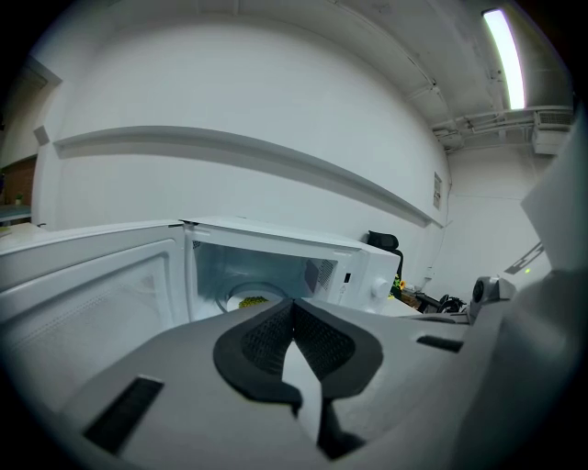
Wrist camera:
point (371, 261) depth value - 243 millimeters
Euclidean distance point (395, 130) to point (234, 229) - 1907 millimeters
distant one of point (374, 292), point (291, 285) - point (291, 285)
point (395, 130) depth from viewpoint - 1126 millimeters
point (349, 179) depth from viewpoint - 1136 millimeters
point (302, 195) distance from lens - 1058 millimeters
